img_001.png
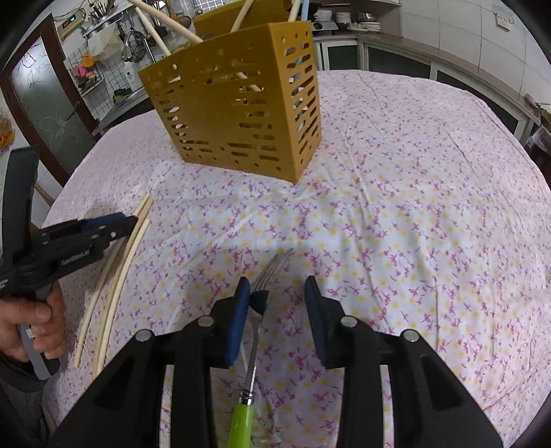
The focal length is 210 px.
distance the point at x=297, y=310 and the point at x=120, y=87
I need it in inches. roughly 64.9 inches
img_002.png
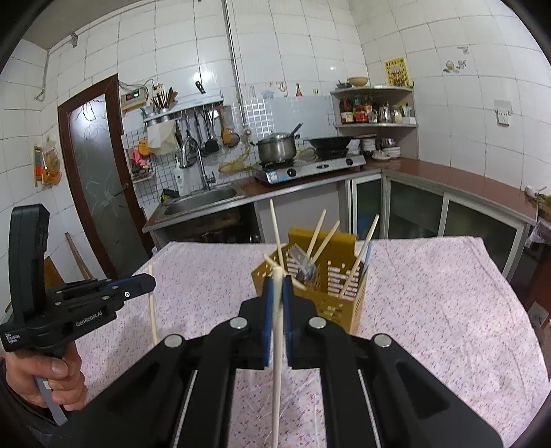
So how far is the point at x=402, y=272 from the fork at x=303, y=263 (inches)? Roughly 11.5 inches.
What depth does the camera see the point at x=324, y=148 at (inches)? Approximately 54.4 inches.
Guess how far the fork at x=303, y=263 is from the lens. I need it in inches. Its depth is about 10.6 inches.
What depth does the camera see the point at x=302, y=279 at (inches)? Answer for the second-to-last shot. Maybe 5.3 inches.
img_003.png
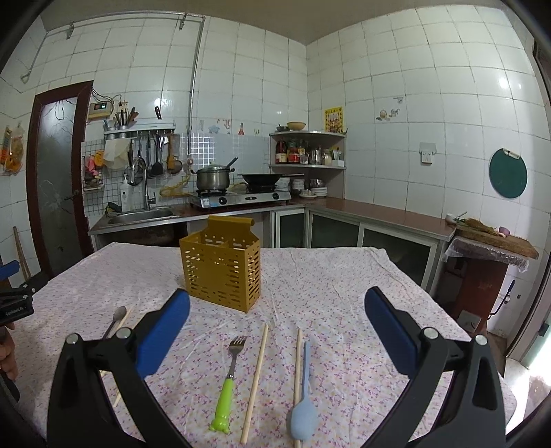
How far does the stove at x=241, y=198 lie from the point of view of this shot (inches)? Around 56.2 inches.
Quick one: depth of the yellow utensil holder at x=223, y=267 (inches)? It's roughly 15.1 inches from the lens.
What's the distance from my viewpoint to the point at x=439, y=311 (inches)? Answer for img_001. 3.9 inches or so.
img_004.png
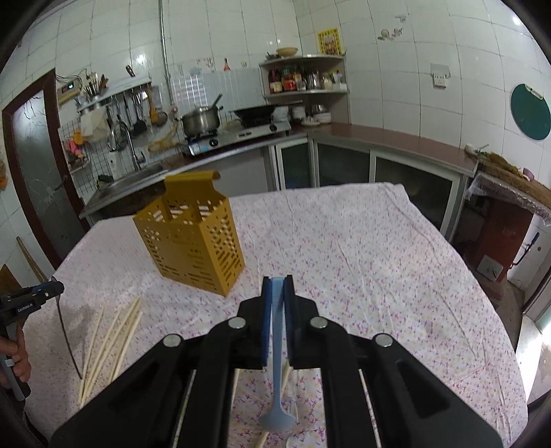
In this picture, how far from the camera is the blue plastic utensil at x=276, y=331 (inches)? The depth is 4.5 inches.
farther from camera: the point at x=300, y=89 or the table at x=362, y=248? That would be the point at x=300, y=89.
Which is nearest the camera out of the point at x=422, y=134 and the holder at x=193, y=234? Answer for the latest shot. Closer: the holder at x=193, y=234
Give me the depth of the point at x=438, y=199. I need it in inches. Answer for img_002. Approximately 37.4 inches.
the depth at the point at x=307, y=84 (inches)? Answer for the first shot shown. Depth: 5.7 inches.
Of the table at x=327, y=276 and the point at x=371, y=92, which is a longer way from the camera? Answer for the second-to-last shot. The point at x=371, y=92 sits farther back.
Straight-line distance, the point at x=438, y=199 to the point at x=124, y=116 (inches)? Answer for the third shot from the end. That's roughly 86.2 inches.
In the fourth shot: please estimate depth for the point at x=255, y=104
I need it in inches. 66.2 inches, roughly.
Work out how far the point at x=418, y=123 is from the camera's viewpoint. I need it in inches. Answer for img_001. Close to 8.0 inches.
